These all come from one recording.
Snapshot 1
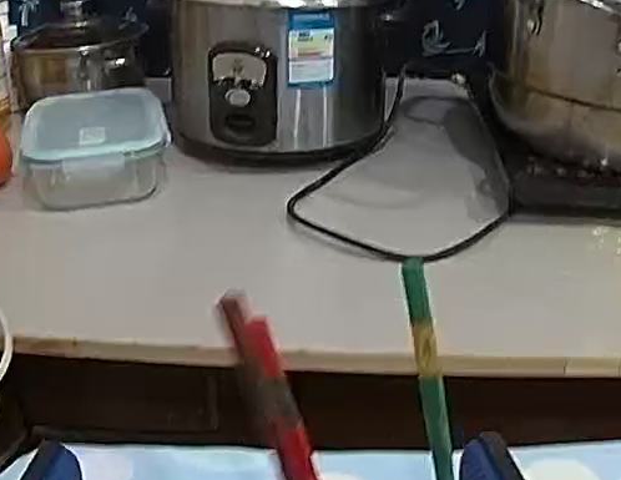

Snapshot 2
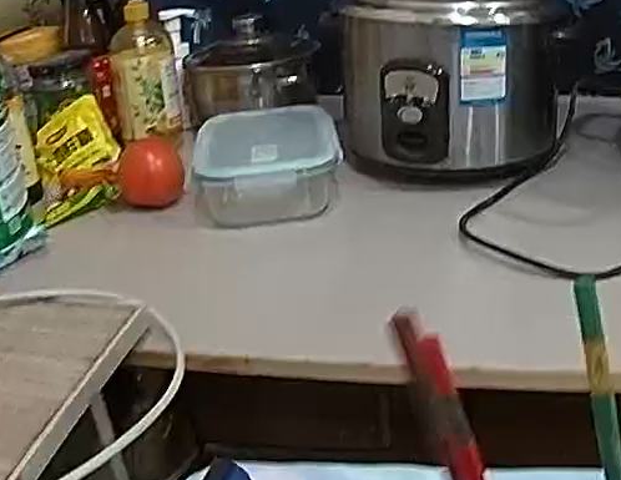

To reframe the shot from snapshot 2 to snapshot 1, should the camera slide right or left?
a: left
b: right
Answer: b
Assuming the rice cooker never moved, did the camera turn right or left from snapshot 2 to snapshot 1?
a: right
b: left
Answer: a
